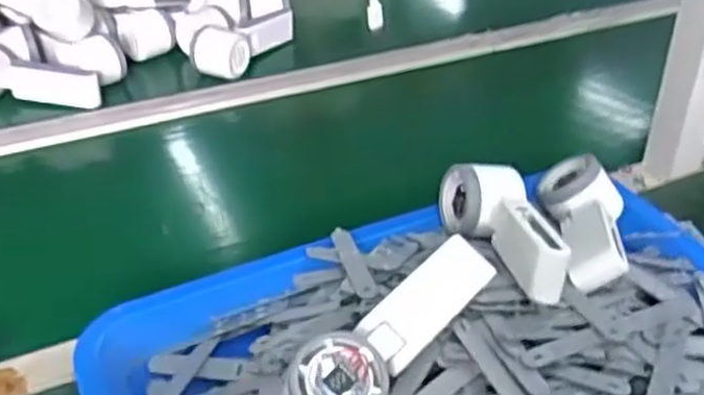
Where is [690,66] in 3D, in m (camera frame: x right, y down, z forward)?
(0.312, -0.121, 0.682)

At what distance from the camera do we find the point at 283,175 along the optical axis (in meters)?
2.066

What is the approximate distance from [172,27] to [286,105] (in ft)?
3.153

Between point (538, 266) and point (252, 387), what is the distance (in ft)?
0.678

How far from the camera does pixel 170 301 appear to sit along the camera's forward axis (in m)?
0.570

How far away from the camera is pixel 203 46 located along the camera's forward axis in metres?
0.941

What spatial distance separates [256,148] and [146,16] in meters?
1.027

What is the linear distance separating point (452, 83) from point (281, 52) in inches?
33.49

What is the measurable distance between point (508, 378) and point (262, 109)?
1588 millimetres

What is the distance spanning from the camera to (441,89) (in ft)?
6.100

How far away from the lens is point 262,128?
2.014 meters

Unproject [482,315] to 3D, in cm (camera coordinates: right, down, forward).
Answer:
(8.8, 7.9, 50.5)

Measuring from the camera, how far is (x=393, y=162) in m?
1.983

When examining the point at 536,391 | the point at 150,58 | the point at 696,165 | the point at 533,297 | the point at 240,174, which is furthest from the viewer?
the point at 240,174

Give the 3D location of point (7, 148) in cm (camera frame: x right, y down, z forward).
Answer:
(-38.7, -5.5, 86.6)

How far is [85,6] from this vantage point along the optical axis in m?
0.923

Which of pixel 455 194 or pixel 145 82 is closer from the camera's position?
pixel 455 194

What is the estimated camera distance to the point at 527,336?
1.629ft

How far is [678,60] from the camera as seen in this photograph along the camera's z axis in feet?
2.276

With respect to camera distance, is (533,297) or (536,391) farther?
(533,297)

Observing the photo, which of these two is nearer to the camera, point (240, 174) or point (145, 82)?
point (145, 82)

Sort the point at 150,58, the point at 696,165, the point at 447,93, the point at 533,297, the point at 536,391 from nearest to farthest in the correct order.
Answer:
the point at 536,391, the point at 533,297, the point at 696,165, the point at 150,58, the point at 447,93

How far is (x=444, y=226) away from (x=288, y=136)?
56.07 inches
